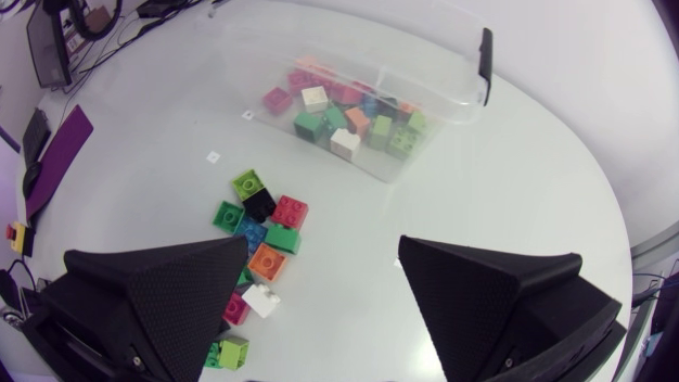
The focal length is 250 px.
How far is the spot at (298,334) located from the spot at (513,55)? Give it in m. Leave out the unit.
0.627
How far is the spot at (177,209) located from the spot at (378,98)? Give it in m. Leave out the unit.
0.282
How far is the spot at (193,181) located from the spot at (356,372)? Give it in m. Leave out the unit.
0.313
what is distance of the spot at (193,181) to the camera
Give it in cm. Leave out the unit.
29.5
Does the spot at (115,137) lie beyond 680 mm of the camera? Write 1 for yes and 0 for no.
0
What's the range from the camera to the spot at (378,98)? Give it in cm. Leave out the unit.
17.8
